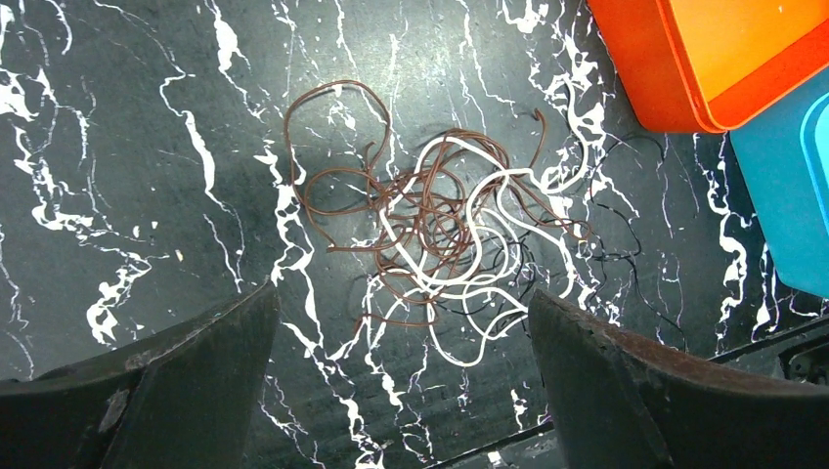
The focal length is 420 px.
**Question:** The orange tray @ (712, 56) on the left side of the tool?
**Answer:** No

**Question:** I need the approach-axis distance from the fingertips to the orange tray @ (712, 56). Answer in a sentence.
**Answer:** Counting only the direction the gripper points, the orange tray @ (712, 56) is ahead of the jaw tips by 21cm.

